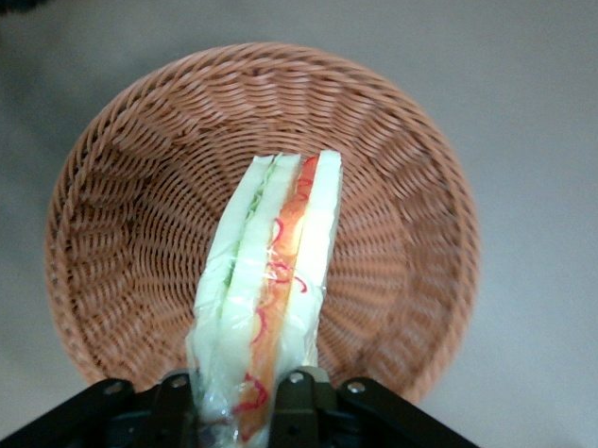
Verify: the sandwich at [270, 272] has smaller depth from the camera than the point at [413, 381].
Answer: Yes.
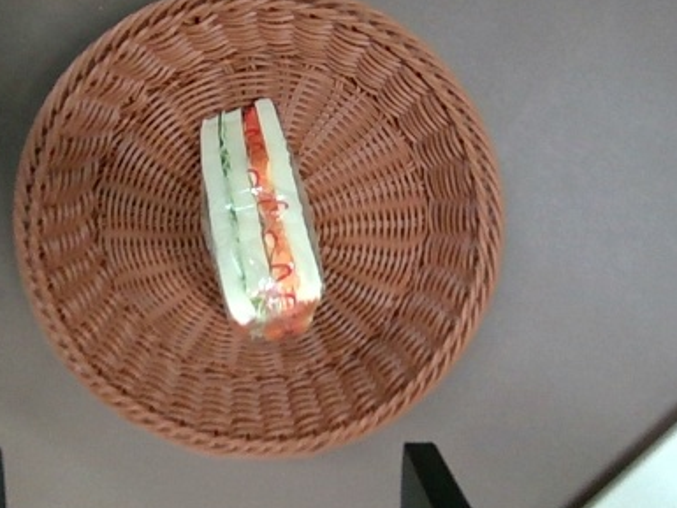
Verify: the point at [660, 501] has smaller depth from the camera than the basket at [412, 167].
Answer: No.
